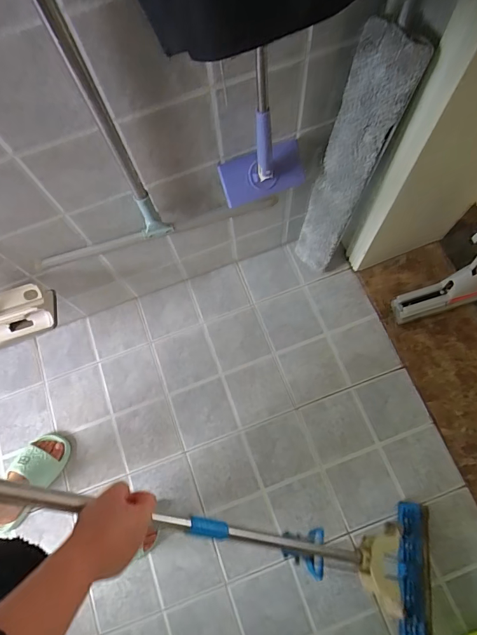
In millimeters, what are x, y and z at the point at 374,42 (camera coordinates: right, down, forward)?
(191, -388, 544)

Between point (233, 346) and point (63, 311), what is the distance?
0.45 meters

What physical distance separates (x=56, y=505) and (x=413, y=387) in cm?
84.0

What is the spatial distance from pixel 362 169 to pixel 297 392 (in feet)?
1.76

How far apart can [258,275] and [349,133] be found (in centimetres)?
49.1

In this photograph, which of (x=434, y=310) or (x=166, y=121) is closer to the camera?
(x=166, y=121)

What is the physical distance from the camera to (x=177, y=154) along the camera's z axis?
2.141ft

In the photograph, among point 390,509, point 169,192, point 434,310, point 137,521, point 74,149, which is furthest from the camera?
point 434,310

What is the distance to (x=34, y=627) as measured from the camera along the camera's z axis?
30.5cm

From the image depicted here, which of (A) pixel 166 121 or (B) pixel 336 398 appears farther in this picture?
(B) pixel 336 398

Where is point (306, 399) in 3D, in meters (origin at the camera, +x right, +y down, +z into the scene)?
(0.171, 0.206, 0.969)

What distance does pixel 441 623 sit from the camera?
80.4 cm

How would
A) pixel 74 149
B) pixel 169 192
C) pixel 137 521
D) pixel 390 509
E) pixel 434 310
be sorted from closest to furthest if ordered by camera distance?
pixel 137 521 → pixel 74 149 → pixel 169 192 → pixel 390 509 → pixel 434 310

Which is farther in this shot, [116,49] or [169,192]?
[169,192]

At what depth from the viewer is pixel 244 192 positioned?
2.393ft

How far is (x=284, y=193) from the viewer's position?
2.992 feet

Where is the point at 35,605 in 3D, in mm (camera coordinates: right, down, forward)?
(-166, 236, 316)

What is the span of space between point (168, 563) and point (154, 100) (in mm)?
941

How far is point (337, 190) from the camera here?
0.79 meters

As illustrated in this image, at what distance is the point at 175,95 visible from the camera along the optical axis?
546mm

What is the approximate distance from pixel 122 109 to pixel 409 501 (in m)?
0.96

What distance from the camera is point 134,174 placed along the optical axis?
63.6cm

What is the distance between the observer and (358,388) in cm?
97.1
